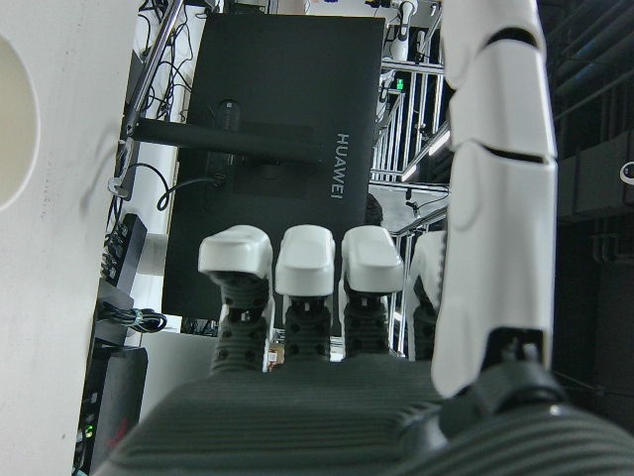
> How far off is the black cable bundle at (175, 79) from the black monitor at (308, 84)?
around 36.8 centimetres
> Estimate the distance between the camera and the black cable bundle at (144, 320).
around 72.8 centimetres
